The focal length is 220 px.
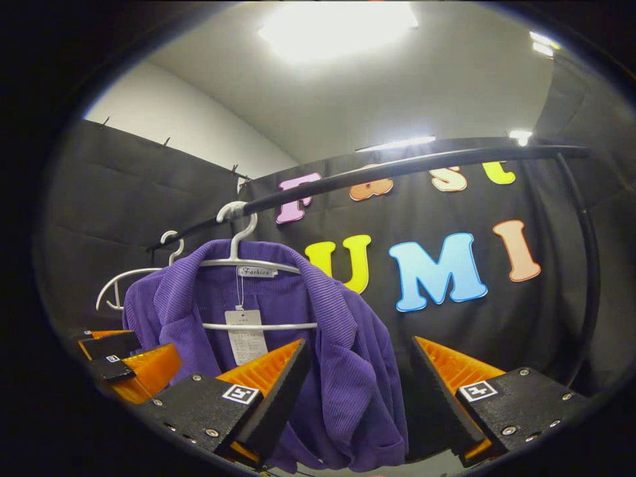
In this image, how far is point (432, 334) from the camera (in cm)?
57.6

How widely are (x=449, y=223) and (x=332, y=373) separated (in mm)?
770

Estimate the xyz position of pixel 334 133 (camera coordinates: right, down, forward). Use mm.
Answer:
(148, -1559, 2458)

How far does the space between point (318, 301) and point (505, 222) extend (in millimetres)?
836

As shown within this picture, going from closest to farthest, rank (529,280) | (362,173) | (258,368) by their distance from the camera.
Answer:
(258,368) < (362,173) < (529,280)

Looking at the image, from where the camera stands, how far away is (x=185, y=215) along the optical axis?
98.5cm

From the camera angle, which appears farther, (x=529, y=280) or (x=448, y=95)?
(x=448, y=95)

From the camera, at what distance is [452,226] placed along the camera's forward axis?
71.0 centimetres

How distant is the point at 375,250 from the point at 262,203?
2.157ft

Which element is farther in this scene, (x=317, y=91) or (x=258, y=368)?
(x=317, y=91)

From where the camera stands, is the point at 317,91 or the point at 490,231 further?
the point at 317,91

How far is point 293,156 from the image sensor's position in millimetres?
3047

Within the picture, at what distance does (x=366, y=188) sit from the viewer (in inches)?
39.17

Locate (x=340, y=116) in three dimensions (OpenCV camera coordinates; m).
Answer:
(0.186, -1.653, 2.142)

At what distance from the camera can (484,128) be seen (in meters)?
1.840

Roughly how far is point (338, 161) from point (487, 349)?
4.156ft

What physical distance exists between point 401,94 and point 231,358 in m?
2.661

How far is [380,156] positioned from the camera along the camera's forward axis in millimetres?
1058

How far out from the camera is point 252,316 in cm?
25.3

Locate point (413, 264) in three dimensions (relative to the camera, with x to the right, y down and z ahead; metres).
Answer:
(0.350, 0.108, 0.721)

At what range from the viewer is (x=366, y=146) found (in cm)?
271.1

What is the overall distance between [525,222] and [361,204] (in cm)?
76.0

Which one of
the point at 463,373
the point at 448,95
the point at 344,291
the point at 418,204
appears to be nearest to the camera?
the point at 463,373
